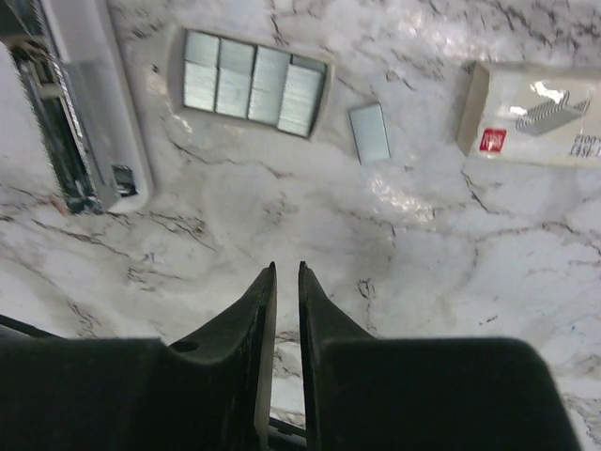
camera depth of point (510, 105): 0.13 m
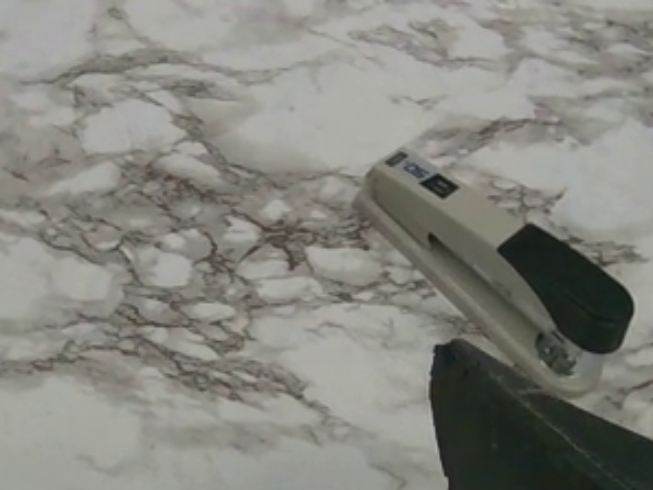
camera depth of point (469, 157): 0.51 m
